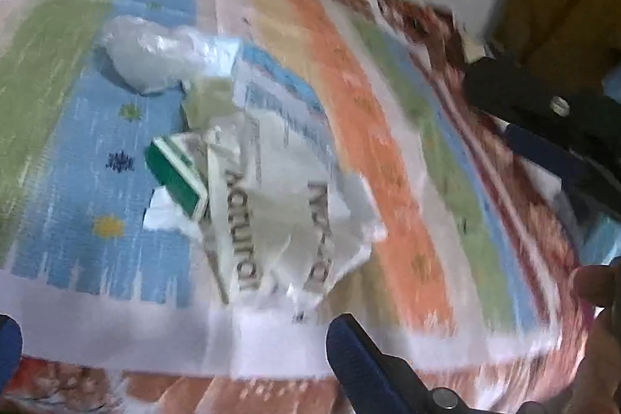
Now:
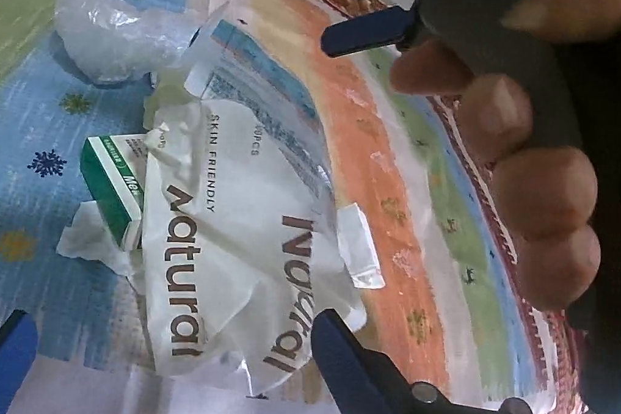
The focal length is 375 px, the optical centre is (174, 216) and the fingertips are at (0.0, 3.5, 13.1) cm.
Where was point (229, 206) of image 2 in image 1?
[271, 180]
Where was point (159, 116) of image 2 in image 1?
[213, 122]
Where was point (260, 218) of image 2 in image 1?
[292, 186]
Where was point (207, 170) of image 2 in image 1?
[254, 158]
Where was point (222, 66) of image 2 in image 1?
[252, 81]
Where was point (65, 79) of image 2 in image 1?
[116, 92]
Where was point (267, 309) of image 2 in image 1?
[302, 249]
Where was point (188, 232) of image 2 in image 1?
[242, 200]
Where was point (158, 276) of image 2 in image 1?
[225, 235]
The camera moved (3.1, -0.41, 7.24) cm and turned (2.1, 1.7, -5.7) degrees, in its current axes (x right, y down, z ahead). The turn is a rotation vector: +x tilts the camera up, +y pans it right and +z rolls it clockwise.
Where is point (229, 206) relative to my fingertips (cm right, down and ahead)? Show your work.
Same point in image 1: (271, 180)
Lens distortion: too large to triangulate
Depth by eye ≈ 14.4 cm
Right of the camera = (x - centre x) * depth / focal length = (229 - 174) * 14.4 / 375 = 2.1 cm
Down from the camera = (y - centre y) * depth / focal length = (206 - 216) * 14.4 / 375 = -0.4 cm
From the fingertips = (right, down, depth) - fingertips = (2.1, -0.4, 14.4) - (0.0, 3.5, 13.1) = (2.1, -3.9, 1.3) cm
Is that point where the fingertips would close? no
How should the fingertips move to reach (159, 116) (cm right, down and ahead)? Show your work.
Same point in image 1: (213, 122)
Lens distortion: small
With the camera's turn undone = (213, 122) rotated by (-2.1, -1.7, 5.7) degrees = (210, 140)
Disparity in x = 210 - 159 = 51 px
Pixels from centre = 210 - 174 = 36 px
Depth = (focal length * move right - pixels from centre * move ahead) / disparity = (375 * 3.1 - 36 * 7.24) / 51 = (1162.5 - 260.64) / 51 = 901.86 / 51 = 17.7 cm
Right of the camera = (x - centre x) * depth / focal length = (159 - 174) * 17.7 / 375 = -0.7 cm
Down from the camera = (y - centre y) * depth / focal length = (116 - 216) * 17.7 / 375 = -4.7 cm
From the fingertips = (right, down, depth) - fingertips = (-0.7, -4.7, 17.7) - (0.0, 3.5, 13.1) = (-0.7, -8.2, 4.6) cm
Is that point where the fingertips would close? no
